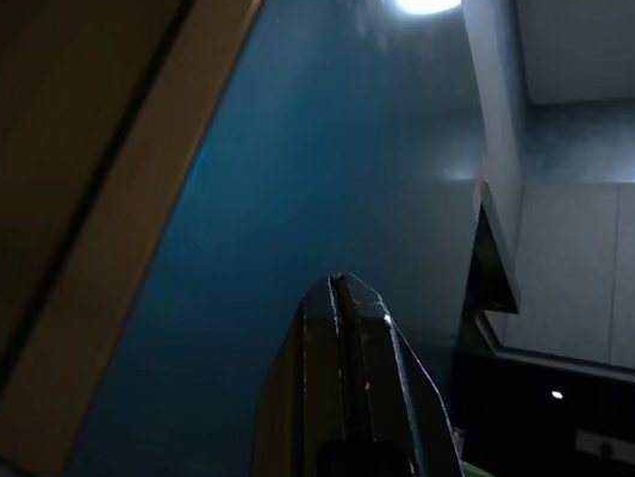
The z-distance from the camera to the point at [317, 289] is 10 cm.
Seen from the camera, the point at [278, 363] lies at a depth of 8 cm.
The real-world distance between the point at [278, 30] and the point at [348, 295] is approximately 17 cm.
